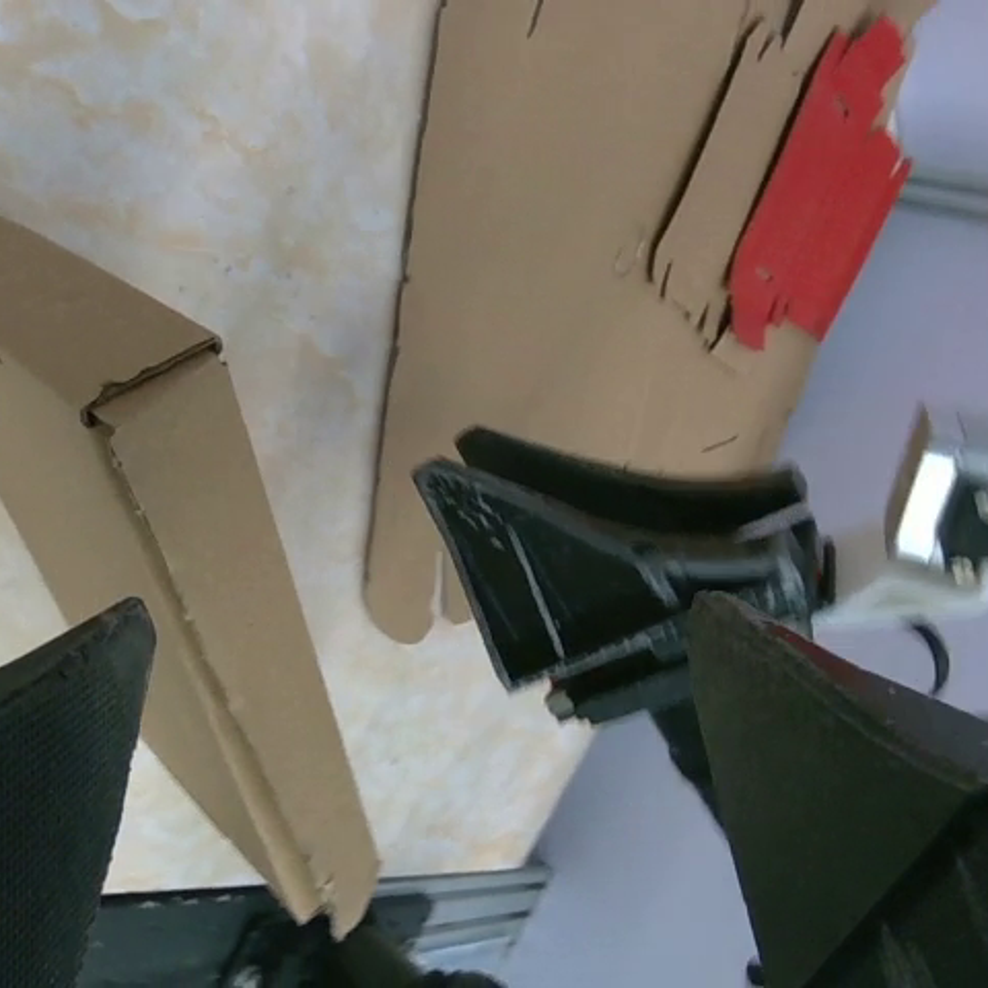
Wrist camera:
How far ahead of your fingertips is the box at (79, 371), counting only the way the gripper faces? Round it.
~4 cm

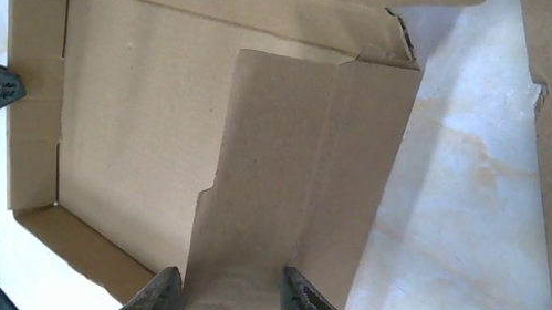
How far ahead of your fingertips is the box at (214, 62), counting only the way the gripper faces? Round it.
~9 cm

